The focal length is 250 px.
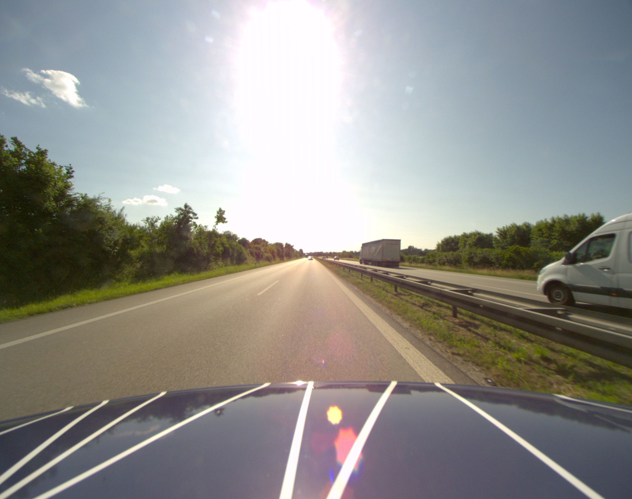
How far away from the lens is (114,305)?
30.6ft

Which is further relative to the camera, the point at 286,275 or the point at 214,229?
the point at 214,229

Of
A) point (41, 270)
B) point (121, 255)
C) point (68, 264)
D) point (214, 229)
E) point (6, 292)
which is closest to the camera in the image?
point (6, 292)

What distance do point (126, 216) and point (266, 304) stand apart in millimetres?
13472

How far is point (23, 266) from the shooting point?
34.9ft

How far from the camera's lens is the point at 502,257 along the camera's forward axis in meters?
33.9

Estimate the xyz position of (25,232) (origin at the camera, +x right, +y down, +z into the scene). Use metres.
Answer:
(-12.78, -0.73, 10.57)

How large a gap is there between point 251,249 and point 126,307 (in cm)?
4573

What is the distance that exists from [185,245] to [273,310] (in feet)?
64.3

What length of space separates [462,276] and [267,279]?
15589mm

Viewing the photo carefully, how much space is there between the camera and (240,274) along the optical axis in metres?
24.8

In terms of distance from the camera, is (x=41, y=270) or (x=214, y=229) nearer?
(x=41, y=270)

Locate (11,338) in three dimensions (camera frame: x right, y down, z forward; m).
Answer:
(-6.96, 2.04, 5.38)

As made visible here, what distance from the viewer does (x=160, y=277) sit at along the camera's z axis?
18.5 m

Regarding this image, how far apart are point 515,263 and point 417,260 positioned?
27.6 m

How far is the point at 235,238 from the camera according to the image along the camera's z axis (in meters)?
48.6

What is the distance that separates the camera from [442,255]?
2008 inches

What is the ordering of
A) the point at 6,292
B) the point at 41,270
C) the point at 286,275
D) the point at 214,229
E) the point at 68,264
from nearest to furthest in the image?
the point at 6,292 → the point at 41,270 → the point at 68,264 → the point at 286,275 → the point at 214,229

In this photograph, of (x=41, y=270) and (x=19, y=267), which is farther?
(x=41, y=270)

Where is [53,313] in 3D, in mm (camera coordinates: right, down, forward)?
(-8746, 2144, 7900)

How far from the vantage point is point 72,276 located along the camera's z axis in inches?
506

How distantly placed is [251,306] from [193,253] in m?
19.0

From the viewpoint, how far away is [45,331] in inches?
233
